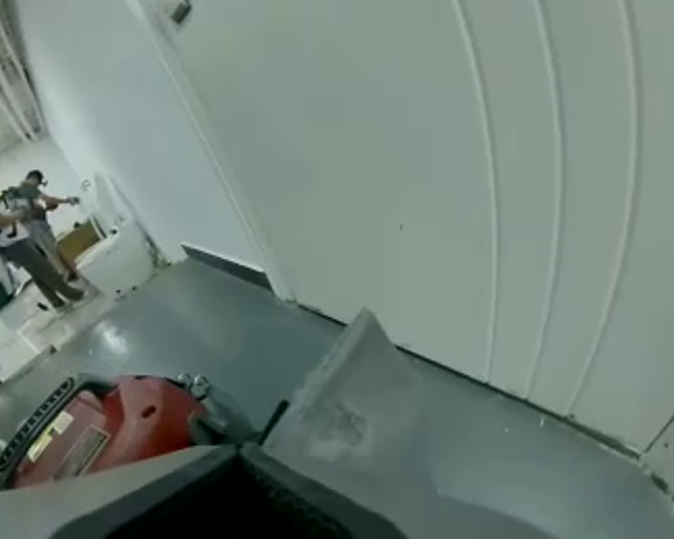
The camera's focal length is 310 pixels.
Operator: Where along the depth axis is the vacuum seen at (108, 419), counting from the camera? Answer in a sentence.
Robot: I'd estimate 0.192 metres.
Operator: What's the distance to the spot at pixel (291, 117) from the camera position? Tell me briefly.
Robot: Somewhere near 0.521 metres.
